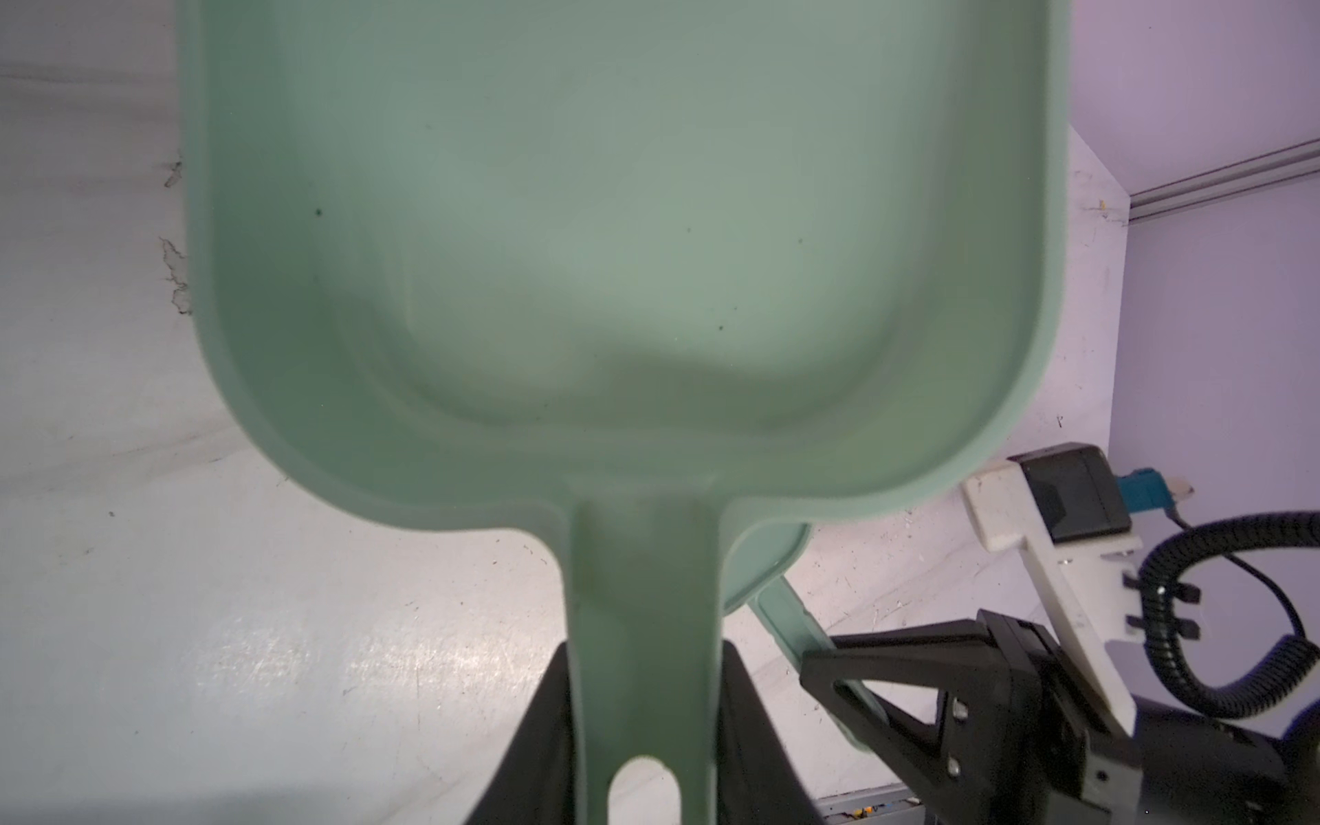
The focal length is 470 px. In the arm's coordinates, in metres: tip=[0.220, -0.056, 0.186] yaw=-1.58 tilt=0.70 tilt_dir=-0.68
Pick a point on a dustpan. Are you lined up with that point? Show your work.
Dustpan: pixel (608, 214)
Where the gripper would land, going straight down: (644, 675)
Error right in the image ≈ -0.008 m
Error up in the image ≈ 0.088 m
Image right, in the arm's axes = (cos(yaw), sin(yaw)) = (cos(-1.58), sin(-1.58)) = (-0.009, -1.000)
Image up, in the arm's axes = (-sin(yaw), cos(yaw)) = (1.000, -0.009)
Move = error right * image right + error up * image up = -0.008 * (-0.009, -1.000) + 0.088 * (1.000, -0.009) = (0.088, 0.007) m
Target = tip + move = (0.220, -0.056) + (0.088, 0.007) = (0.308, -0.049) m
Distance to move = sqrt(0.088^2 + 0.007^2) = 0.088 m
Lined up (within 0.02 m)? 0.088 >= 0.02, so no
